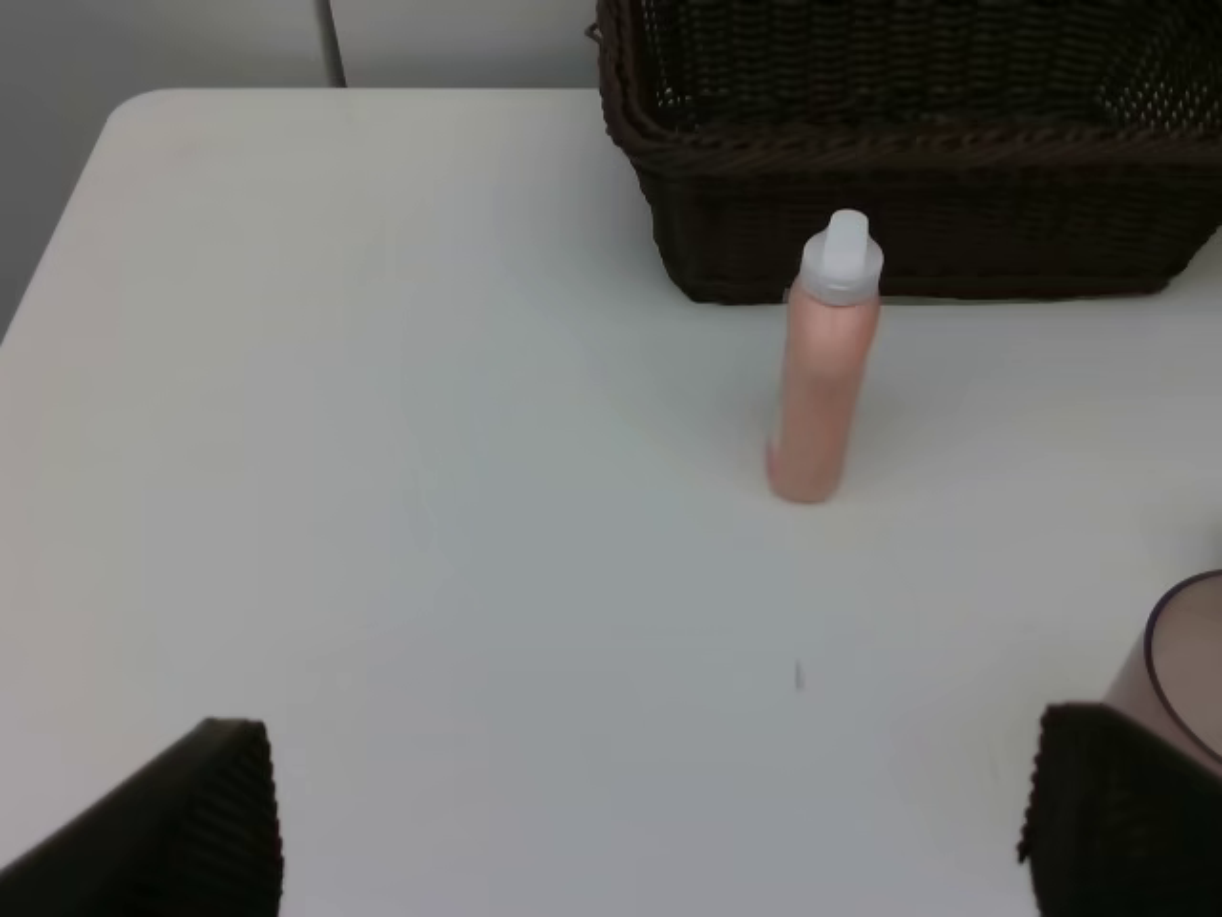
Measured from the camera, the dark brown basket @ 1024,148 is 45.6 cm away.
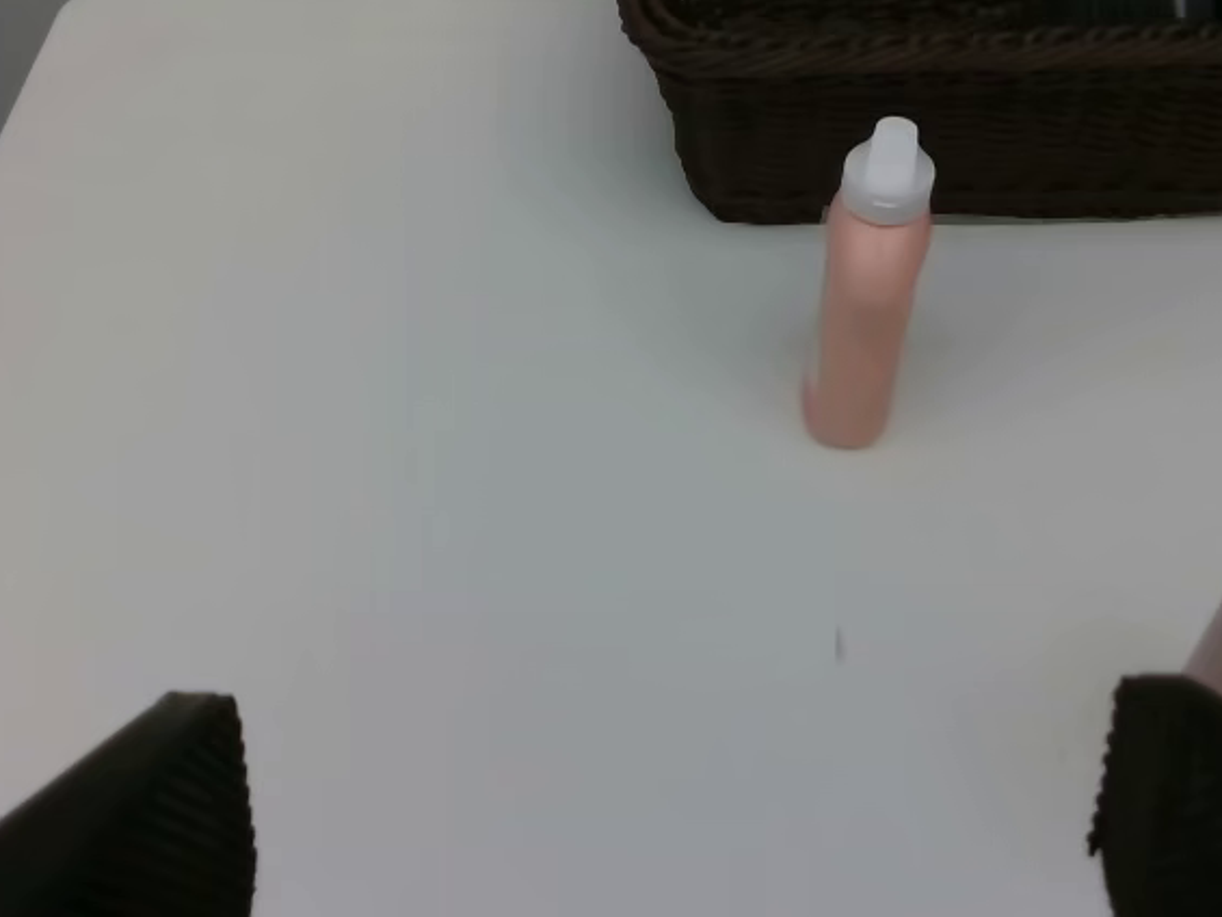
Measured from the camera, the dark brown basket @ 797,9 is 62.2 cm away.
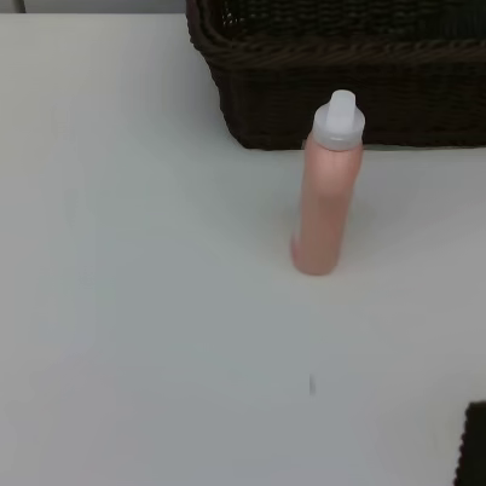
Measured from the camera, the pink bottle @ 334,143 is 39.2 cm away.
